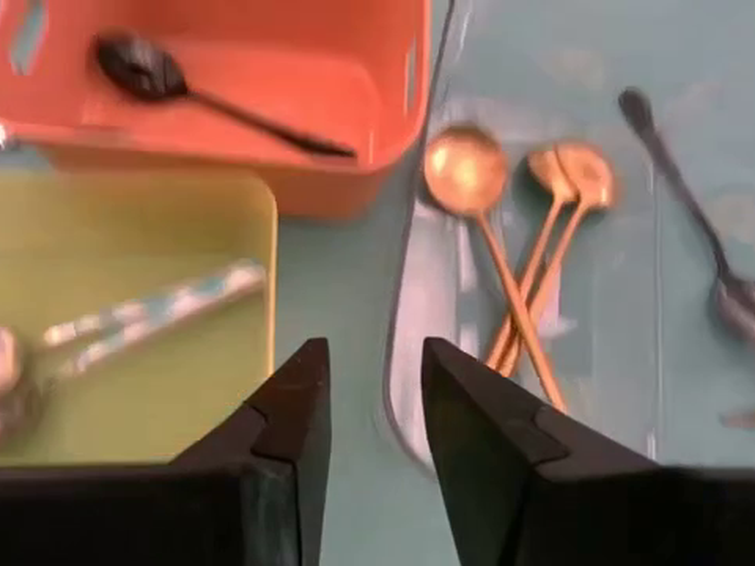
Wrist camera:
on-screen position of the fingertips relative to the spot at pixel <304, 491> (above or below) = above
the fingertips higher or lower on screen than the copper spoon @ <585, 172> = lower
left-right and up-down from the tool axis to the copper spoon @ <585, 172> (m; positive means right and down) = [0.14, -0.01]
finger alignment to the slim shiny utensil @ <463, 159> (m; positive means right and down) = [0.07, -0.02]
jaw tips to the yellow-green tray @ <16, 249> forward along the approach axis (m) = 0.16
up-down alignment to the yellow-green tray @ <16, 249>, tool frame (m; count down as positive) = 0.02
